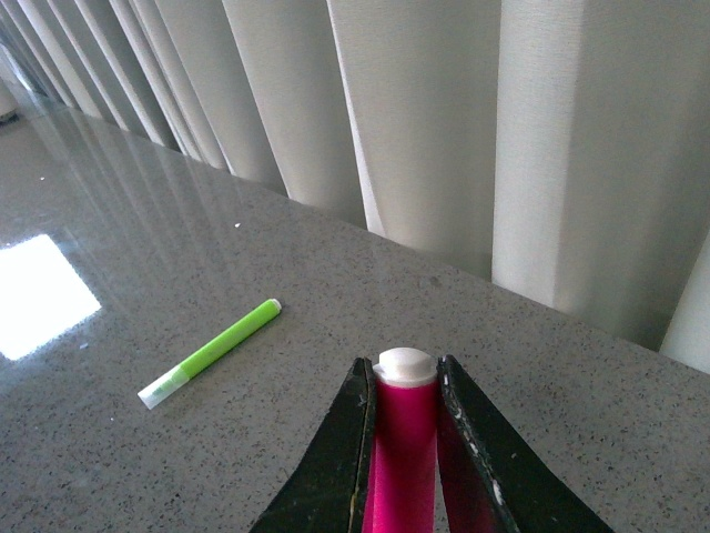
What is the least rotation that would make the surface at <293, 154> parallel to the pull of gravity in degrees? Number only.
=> 6
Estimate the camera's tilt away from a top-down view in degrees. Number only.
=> 53
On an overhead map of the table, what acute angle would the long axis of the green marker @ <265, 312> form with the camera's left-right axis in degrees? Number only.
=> 42
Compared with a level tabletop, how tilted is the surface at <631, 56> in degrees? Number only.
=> 88
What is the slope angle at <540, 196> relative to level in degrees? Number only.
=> 82
